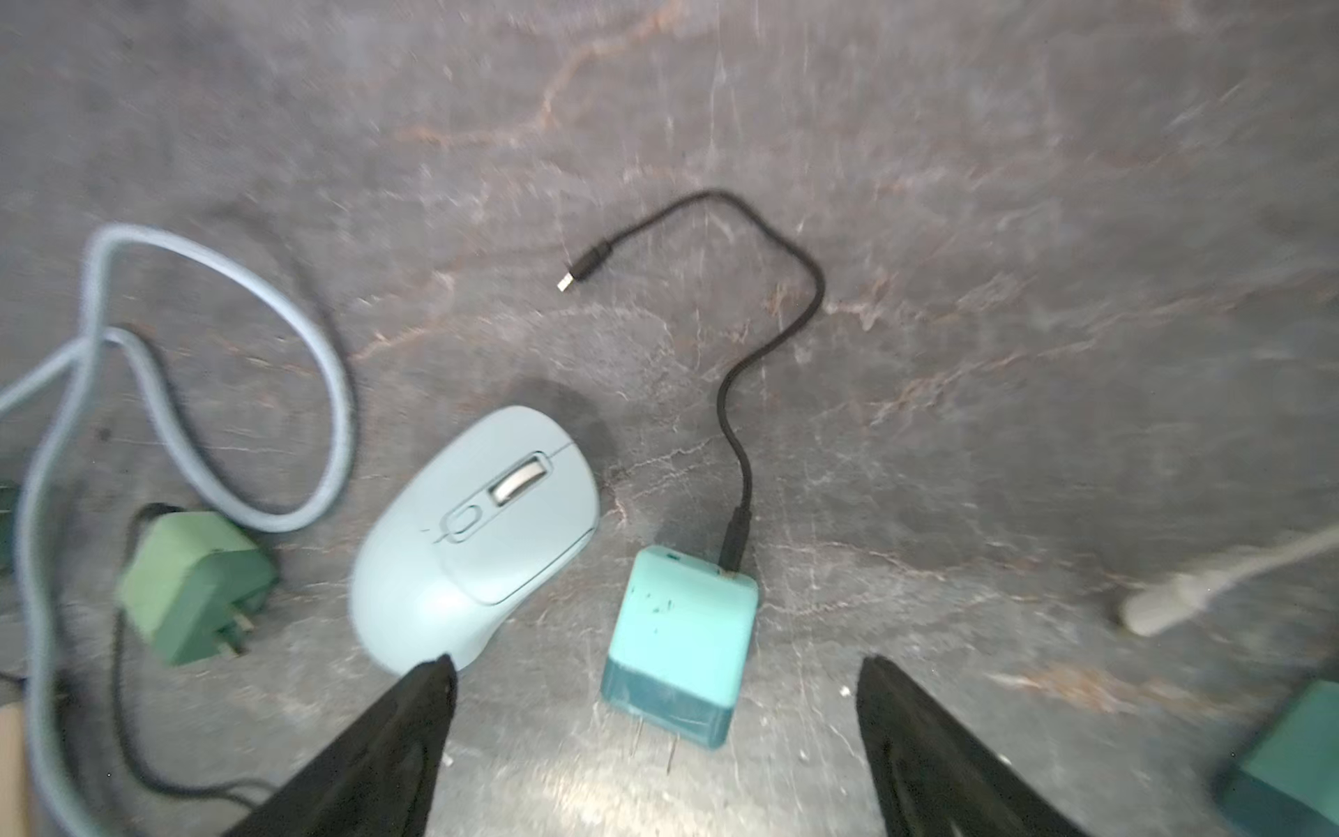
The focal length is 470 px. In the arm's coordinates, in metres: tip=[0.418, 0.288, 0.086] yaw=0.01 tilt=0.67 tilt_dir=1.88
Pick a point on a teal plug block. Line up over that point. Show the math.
Teal plug block: pixel (681, 636)
Going straight down, the gripper lands at: (695, 622)
Error right in the image ~ -0.004 m
Error up in the image ~ -0.004 m
Image right, in the arm's axes = (cos(yaw), sin(yaw)) = (cos(0.01), sin(0.01)) = (1.000, 0.010)
Image up, in the arm's axes = (-sin(yaw), cos(yaw)) = (-0.010, 1.000)
Move = error right * image right + error up * image up = -0.004 * (1.000, 0.010) + (-0.004) * (-0.010, 1.000) = (-0.004, -0.004) m
Goal = tip + move = (0.418, 0.288) + (-0.004, -0.004) = (0.414, 0.284) m
Length of the move = sqrt((-0.004)**2 + (-0.004)**2) = 0.006 m
Lined up already (within 0.02 m)? 0.006 < 0.02, so yes
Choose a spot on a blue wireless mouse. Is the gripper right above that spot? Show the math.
Blue wireless mouse: pixel (472, 535)
Going straight down, the gripper lands at: (695, 622)
Error right in the image ~ -0.072 m
Error up in the image ~ 0.023 m
Image right, in the arm's axes = (cos(yaw), sin(yaw)) = (cos(0.01), sin(0.01)) = (1.000, 0.010)
Image up, in the arm's axes = (-sin(yaw), cos(yaw)) = (-0.010, 1.000)
Move = error right * image right + error up * image up = -0.072 * (1.000, 0.010) + 0.023 * (-0.010, 1.000) = (-0.072, 0.022) m
Goal = tip + move = (0.418, 0.288) + (-0.072, 0.022) = (0.346, 0.310) m
Length of the move = sqrt((-0.072)**2 + 0.022**2) = 0.075 m
Lined up (within 0.02 m)? 0.075 >= 0.02, so no
